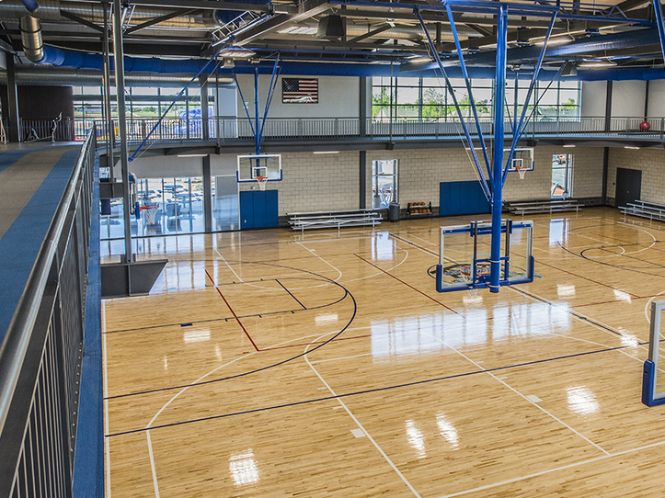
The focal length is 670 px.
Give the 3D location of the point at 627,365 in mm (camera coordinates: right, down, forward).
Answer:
(6063, 2389, 13426)

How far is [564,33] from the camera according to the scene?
55.5 ft

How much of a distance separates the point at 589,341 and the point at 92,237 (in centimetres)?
1140

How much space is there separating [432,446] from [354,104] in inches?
898

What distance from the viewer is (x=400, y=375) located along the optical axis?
13.2 meters

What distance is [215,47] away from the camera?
23.1 m

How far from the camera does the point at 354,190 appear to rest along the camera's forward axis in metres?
31.0

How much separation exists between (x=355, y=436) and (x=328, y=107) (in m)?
21.9

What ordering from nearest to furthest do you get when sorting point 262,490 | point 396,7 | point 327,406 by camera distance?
point 262,490 < point 327,406 < point 396,7

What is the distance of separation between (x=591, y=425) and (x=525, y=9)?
29.3ft

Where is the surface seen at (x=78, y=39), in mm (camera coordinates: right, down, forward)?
(-8740, -7250, 23332)

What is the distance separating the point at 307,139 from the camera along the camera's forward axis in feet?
96.8

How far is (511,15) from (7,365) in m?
18.0

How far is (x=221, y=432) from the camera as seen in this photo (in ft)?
36.1

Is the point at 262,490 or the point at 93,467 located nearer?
the point at 93,467

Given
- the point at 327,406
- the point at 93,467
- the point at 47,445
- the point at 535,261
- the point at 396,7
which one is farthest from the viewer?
the point at 535,261

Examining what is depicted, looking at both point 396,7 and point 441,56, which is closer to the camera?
point 396,7

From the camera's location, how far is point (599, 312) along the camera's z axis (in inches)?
668

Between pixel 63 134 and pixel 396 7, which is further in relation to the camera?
pixel 63 134

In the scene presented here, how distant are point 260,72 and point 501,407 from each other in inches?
780

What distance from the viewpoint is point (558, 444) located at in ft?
34.1

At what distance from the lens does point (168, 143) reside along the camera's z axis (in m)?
26.4

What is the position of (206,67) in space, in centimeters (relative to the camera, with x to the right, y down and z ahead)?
(-471, -680, 2514)
